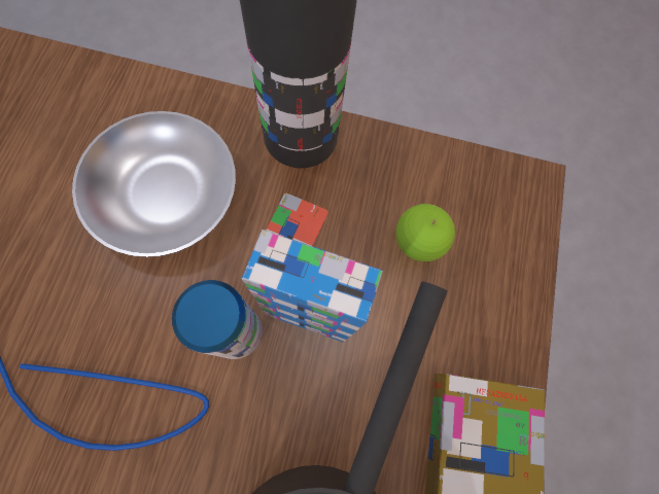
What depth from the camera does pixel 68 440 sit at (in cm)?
39.3

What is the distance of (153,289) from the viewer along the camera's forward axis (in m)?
0.44

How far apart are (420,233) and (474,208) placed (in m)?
0.11

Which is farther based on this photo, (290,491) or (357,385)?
(357,385)

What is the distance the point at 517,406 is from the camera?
15.41 inches

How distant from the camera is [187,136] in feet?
1.56

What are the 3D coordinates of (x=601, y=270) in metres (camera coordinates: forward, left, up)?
(1.482, -0.950, -0.081)

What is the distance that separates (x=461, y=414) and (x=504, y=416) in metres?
0.04

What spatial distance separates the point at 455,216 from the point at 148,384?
1.204 feet

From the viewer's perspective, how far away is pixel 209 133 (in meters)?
0.46

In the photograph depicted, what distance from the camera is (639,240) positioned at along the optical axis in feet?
5.00

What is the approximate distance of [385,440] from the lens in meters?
0.32

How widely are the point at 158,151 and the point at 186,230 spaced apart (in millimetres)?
102

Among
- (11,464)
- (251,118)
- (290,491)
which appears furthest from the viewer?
(251,118)

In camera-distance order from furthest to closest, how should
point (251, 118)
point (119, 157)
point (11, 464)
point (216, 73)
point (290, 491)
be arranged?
point (216, 73)
point (251, 118)
point (119, 157)
point (11, 464)
point (290, 491)

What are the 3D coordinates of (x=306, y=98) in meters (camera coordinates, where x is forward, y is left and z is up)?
(0.367, 0.020, 0.129)

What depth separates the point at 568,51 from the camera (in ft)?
5.74

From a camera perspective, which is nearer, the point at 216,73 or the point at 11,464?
the point at 11,464

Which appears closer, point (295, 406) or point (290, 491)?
point (290, 491)

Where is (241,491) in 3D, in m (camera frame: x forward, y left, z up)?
(0.393, 0.081, -0.226)

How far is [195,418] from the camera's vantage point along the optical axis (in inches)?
15.94

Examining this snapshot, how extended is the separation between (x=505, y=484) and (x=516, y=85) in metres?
1.67

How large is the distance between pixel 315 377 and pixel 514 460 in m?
0.19
